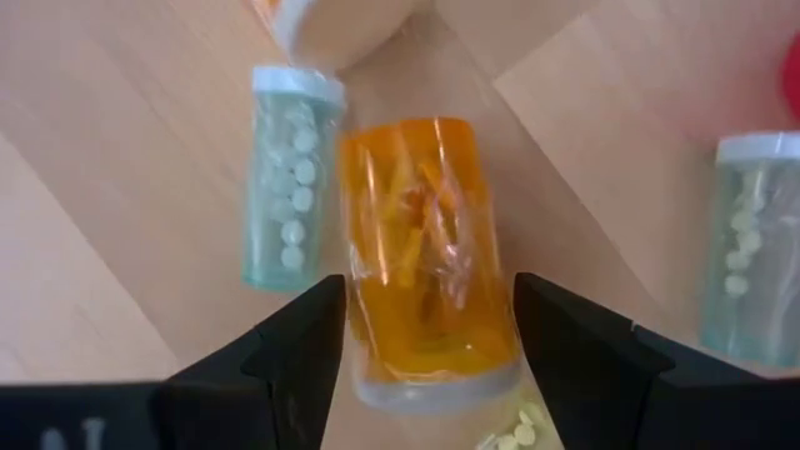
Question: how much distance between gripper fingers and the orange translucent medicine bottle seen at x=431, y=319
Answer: 0.4 in.

